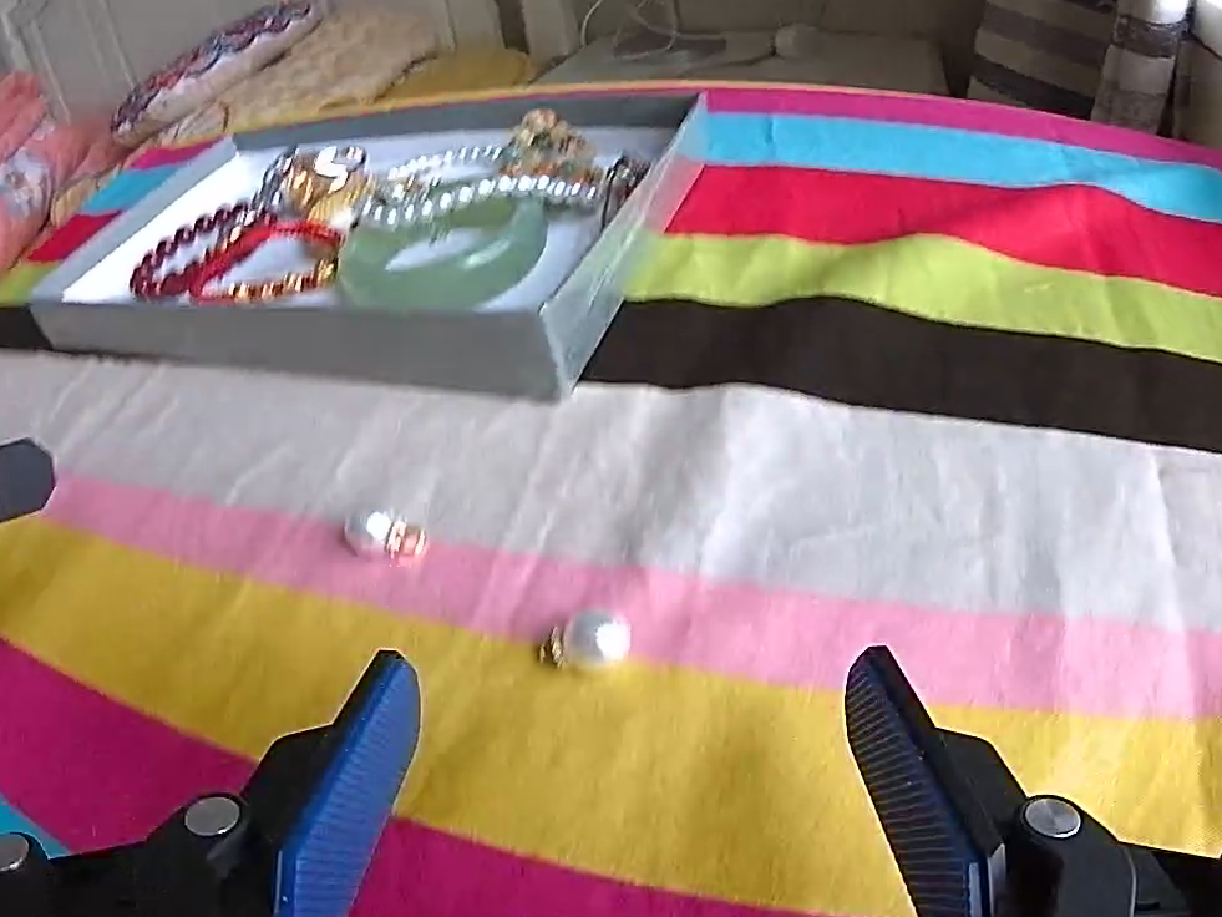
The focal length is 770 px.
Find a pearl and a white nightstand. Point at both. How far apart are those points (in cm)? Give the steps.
Pearl: at (597, 637), depth: about 14.8 cm
White nightstand: at (831, 57), depth: about 83.1 cm
Difference in the image plane: about 60.3 cm
Depth difference = 83.1 - 14.8 = 68.3 cm
Total distance = sqrt(difference in the image plane^2 + depth difference^2) = sqrt(60.3^2 + 68.3^2) = 91.1 cm
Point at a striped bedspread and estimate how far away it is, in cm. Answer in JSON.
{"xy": [1060, 411], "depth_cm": 18.7}
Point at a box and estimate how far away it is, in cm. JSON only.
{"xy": [527, 344], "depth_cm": 19.8}
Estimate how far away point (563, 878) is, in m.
0.124
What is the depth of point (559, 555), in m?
0.176
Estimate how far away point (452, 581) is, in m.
0.175
